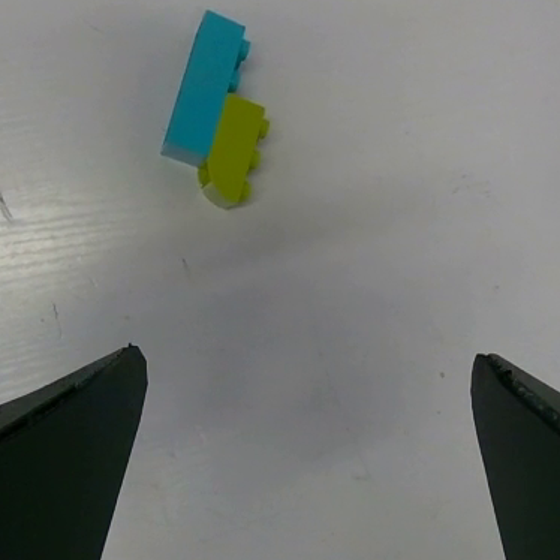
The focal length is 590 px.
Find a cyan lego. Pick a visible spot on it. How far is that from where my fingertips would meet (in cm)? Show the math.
Where the fingertips would meet: at (307, 362), depth ~ 14.9 cm
Cyan lego: at (210, 75), depth ~ 26.3 cm
Forward = object depth - fingertip depth = 26.3 - 14.9 = 11.4 cm
Right of the fingertips ~ -4.8 cm
Down from the fingertips ~ -11.5 cm
Straight-line distance = sqrt(forward**2 + right**2 + down**2) = sqrt(11.4**2 + (-4.8)**2 + (-11.5)**2) = 16.9 cm
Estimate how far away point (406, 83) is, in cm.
33.1
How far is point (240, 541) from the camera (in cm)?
31.2
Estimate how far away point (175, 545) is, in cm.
30.0
